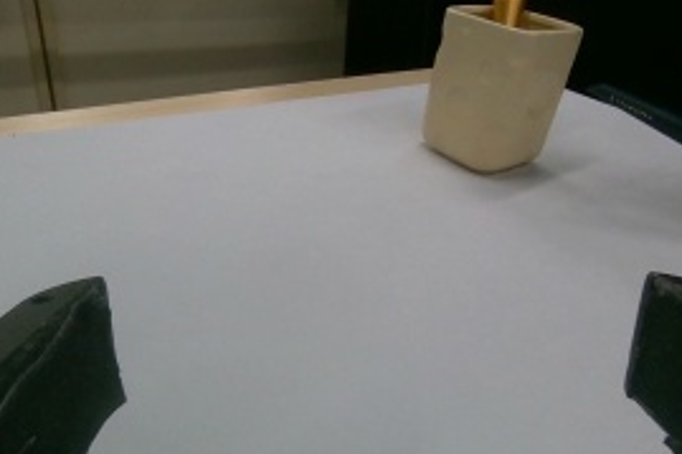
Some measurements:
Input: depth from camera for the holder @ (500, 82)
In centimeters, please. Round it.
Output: Maybe 39 centimeters.
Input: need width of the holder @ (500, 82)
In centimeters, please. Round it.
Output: Probably around 10 centimeters.
